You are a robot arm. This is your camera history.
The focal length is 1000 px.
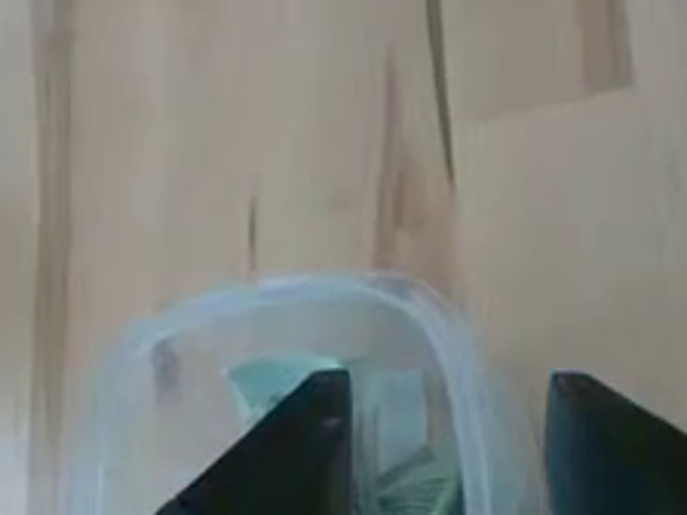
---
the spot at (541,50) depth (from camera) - 223 millimeters
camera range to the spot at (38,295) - 283 millimeters
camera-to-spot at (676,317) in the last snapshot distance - 194 millimeters
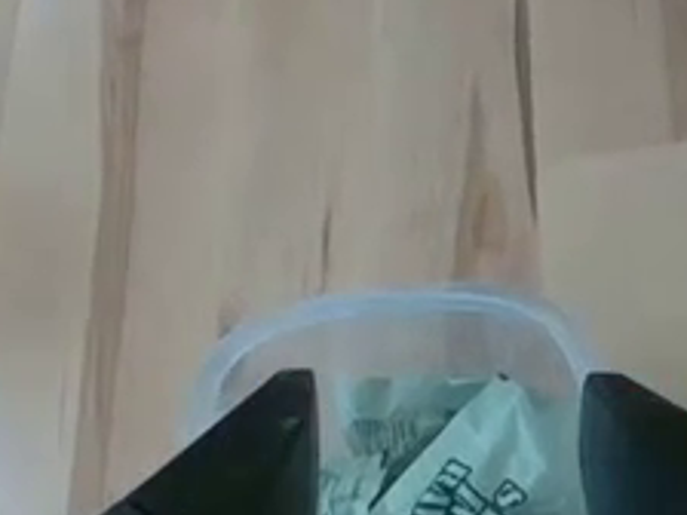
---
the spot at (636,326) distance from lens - 217 millimeters
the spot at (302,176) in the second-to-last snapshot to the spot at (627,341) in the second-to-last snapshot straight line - 91 millimeters
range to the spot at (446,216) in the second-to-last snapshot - 225 millimeters
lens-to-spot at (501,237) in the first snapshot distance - 216 millimeters
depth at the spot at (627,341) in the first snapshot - 198 millimeters
